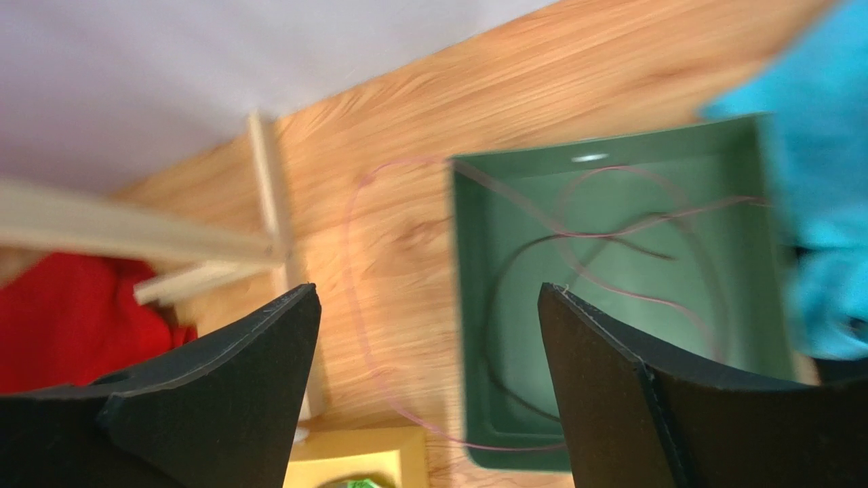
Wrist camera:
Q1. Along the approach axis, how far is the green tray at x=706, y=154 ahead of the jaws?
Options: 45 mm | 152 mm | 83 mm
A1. 152 mm

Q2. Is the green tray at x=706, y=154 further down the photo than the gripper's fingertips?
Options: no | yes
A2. no

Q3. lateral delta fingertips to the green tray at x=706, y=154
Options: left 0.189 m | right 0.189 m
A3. right 0.189 m

